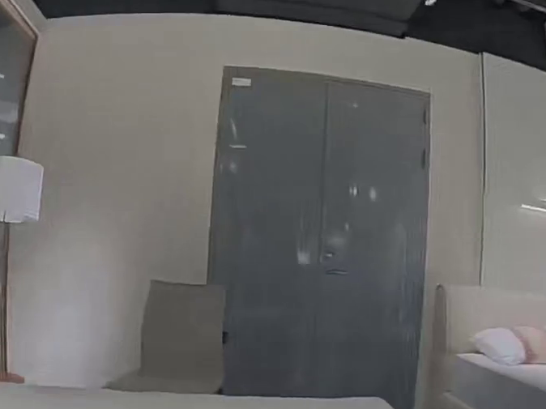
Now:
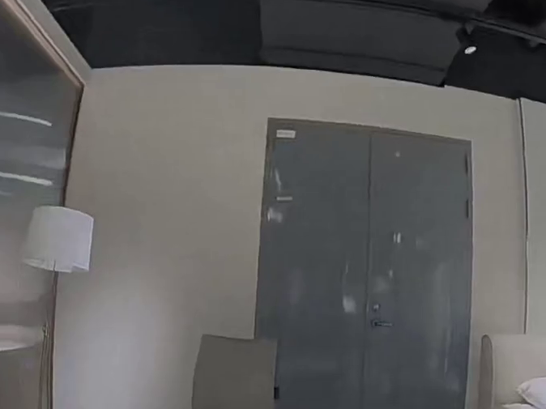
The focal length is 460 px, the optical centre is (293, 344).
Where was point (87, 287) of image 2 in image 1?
[38, 238]
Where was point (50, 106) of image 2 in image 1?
[3, 58]
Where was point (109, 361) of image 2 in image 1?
[62, 313]
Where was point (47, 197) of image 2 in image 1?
out of view
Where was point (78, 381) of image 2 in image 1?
[32, 335]
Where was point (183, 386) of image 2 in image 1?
[136, 336]
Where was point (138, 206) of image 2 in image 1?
[90, 156]
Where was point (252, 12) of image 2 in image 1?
out of view
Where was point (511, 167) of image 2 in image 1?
[470, 120]
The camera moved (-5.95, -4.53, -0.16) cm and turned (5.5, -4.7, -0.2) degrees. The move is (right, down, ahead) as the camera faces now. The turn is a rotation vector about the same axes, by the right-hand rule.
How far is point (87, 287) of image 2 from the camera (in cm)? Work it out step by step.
Same point in image 1: (38, 238)
Lens distortion: too large to triangulate
Estimated depth ≈ 282.1 cm
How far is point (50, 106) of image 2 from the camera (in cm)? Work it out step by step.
Same point in image 1: (3, 58)
Lens distortion: too large to triangulate
Estimated depth ≈ 247.5 cm
